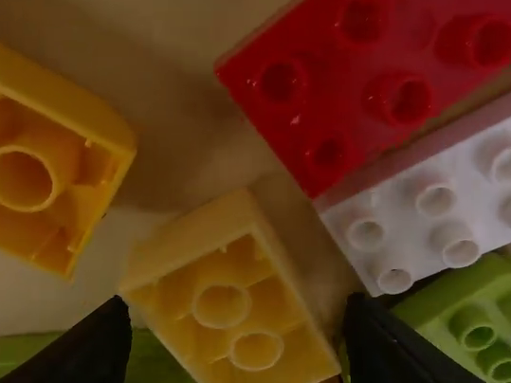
[INFO] the bigger yellow block seen at (21, 155) left/right from fingers: Left: 43 millimetres
[INFO] the red block seen at (342, 75) left/right from fingers: Right: 20 millimetres
[INFO] the pale yellow block seen at (251, 325) left/right from fingers: Right: 3 millimetres
[INFO] the white block seen at (437, 198) left/right from fingers: Right: 46 millimetres
